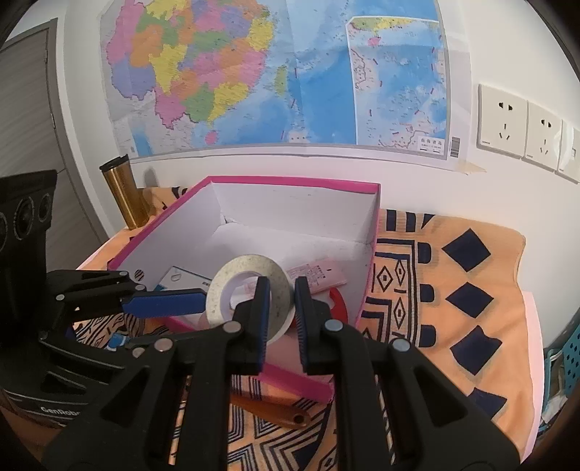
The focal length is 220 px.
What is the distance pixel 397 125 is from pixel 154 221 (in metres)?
0.365

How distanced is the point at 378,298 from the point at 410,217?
0.124 m

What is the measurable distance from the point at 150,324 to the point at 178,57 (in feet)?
1.607

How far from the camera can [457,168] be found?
0.225 metres

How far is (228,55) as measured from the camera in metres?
0.282

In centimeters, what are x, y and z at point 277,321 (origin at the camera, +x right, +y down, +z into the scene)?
(-0.2, 5.3, 11.8)

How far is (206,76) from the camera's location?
321 millimetres

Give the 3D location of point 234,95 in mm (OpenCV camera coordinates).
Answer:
(-79, -224, 324)

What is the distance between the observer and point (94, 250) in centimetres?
111.0

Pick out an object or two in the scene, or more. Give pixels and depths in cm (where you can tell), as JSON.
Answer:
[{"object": "tape roll", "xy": [250, 286]}, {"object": "orange patterned cloth", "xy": [453, 290], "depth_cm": 23.0}, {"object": "box", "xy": [290, 181], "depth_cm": 31.8}, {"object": "gold tumbler", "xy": [125, 192], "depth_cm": 45.7}]

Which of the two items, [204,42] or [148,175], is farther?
[148,175]

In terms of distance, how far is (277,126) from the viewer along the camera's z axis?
327mm

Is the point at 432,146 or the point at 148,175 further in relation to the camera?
the point at 148,175

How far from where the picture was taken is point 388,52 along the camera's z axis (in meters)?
0.188

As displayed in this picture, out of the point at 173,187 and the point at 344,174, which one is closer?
the point at 344,174

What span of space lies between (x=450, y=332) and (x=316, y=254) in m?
0.223

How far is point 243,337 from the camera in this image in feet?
0.243

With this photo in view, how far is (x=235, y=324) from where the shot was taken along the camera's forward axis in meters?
0.078
